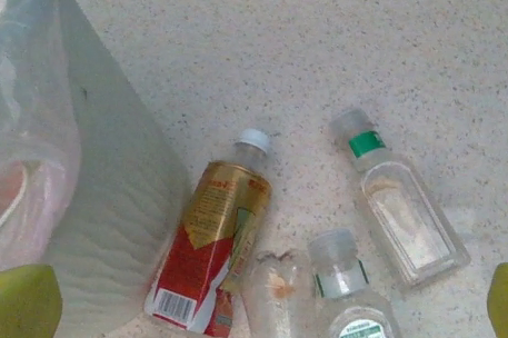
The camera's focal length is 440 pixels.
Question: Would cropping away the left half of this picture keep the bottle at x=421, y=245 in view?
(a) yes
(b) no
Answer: a

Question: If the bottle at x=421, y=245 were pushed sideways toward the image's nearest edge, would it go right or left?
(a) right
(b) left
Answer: a

